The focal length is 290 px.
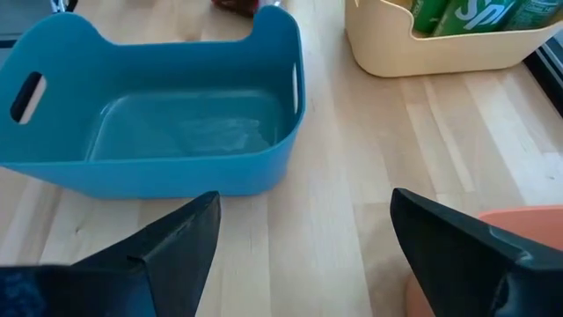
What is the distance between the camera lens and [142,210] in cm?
30.9

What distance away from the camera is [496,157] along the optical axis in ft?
1.095

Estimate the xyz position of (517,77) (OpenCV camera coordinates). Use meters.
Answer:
(0.334, -0.113, 0.397)

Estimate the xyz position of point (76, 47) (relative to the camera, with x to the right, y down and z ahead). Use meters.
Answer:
(-0.229, -0.122, 0.315)

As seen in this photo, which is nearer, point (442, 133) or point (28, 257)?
point (28, 257)

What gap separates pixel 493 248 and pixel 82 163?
252 millimetres

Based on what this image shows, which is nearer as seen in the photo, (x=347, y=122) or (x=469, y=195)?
(x=469, y=195)

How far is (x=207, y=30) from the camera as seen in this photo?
1.521ft

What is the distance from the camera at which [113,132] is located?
0.359m

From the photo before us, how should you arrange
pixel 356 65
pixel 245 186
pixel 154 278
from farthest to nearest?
pixel 356 65 > pixel 245 186 > pixel 154 278

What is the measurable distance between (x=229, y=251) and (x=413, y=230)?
0.760 feet

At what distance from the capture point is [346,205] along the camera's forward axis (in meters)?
0.312

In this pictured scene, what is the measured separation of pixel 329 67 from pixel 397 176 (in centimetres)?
19.0

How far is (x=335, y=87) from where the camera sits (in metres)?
0.397

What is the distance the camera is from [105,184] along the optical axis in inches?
10.33

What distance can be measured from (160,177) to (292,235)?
142 millimetres

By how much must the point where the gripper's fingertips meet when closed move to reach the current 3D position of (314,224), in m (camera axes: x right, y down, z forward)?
(0.025, 0.053, 0.194)

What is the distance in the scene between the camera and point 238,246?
292mm

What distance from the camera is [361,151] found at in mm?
345

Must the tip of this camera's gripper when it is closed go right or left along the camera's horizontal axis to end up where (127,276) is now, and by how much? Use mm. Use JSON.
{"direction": "left", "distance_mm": 39}

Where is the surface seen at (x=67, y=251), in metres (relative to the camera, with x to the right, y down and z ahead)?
(-0.219, 0.097, 0.289)

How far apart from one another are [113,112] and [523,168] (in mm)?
512

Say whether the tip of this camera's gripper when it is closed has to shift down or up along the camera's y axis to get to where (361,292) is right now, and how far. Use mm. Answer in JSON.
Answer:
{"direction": "down", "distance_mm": 108}

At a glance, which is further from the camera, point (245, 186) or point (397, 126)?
point (397, 126)

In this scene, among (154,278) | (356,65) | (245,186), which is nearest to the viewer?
(154,278)

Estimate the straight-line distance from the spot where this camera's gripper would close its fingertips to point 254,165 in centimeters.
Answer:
12.7

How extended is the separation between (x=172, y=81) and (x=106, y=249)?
0.352m
